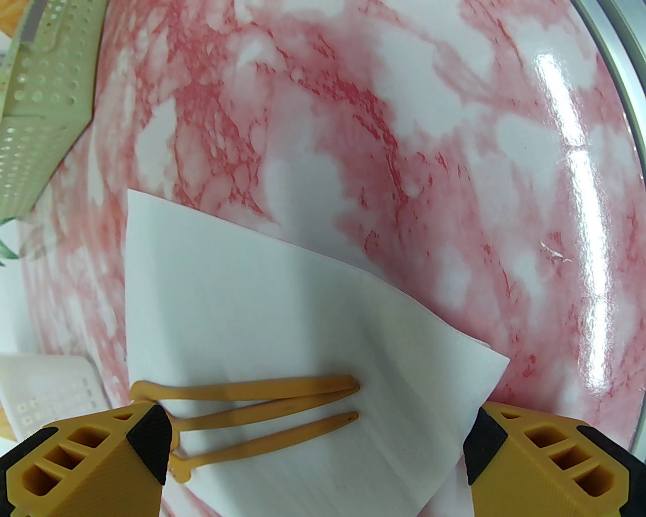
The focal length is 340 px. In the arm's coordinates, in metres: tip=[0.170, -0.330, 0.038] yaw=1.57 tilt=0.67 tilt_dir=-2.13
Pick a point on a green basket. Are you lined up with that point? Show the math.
Green basket: pixel (57, 99)
Going straight down, the gripper lands at: (342, 379)
Gap right in the picture ≈ -0.201 m
Gap up in the picture ≈ 0.146 m
Picture right, in the arm's axes = (cos(yaw), sin(yaw)) = (cos(1.57), sin(1.57)) = (0.001, 1.000)
Picture up, in the arm's axes = (-sin(yaw), cos(yaw)) = (-1.000, 0.001)
Move = gap right × picture right + gap up × picture up = -0.201 × (0.001, 1.000) + 0.146 × (-1.000, 0.001) = (-0.146, -0.201) m
Goal = tip + move = (0.170, -0.330) + (-0.146, -0.201) = (0.024, -0.531) m
Length of the move = √((-0.146)² + (-0.201)²) = 0.248 m
Lined up (within 0.02 m)? 0.248 ≥ 0.02, so no
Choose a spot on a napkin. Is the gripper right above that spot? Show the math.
Napkin: pixel (225, 302)
Going straight down, the gripper lands at: (342, 379)
Gap right in the picture ≈ -0.056 m
Gap up in the picture ≈ 0.020 m
Picture right, in the arm's axes = (cos(yaw), sin(yaw)) = (cos(1.57), sin(1.57)) = (0.001, 1.000)
Picture up, in the arm's axes = (-sin(yaw), cos(yaw)) = (-1.000, 0.001)
Move = gap right × picture right + gap up × picture up = -0.056 × (0.001, 1.000) + 0.020 × (-1.000, 0.001) = (-0.020, -0.056) m
Goal = tip + move = (0.170, -0.330) + (-0.020, -0.056) = (0.150, -0.386) m
Length of the move = √((-0.020)² + (-0.056)²) = 0.059 m
Lined up (within 0.02 m)? 0.059 ≥ 0.02, so no
